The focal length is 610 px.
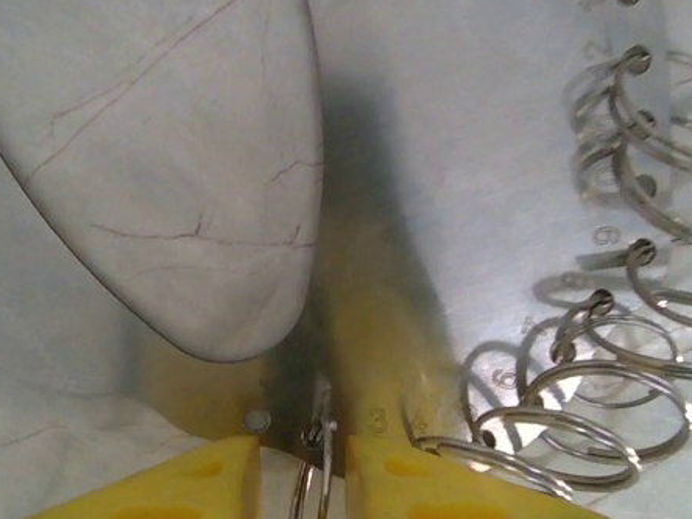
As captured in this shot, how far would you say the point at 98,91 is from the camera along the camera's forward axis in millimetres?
87

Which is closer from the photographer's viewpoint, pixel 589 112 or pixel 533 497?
pixel 533 497

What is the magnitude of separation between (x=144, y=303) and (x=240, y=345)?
16 millimetres

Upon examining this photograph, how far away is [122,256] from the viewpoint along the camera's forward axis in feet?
0.301

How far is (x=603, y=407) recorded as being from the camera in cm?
10.3

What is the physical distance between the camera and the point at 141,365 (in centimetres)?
9.5

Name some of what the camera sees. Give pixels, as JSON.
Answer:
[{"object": "keyring", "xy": [691, 120]}]

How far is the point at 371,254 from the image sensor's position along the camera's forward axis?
9.5 cm

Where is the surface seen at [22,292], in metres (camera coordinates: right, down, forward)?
(-0.050, 0.005, 0.091)

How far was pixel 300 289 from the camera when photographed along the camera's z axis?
9.5cm

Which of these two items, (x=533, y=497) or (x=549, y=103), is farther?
(x=549, y=103)

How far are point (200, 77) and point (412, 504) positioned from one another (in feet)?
0.211

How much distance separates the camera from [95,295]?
0.092m

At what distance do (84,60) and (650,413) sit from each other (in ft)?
0.345

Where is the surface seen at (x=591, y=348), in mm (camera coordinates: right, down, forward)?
(39, 14, 101)

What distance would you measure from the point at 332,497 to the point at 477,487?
34 millimetres

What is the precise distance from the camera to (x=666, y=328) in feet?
0.335

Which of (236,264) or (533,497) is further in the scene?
(236,264)
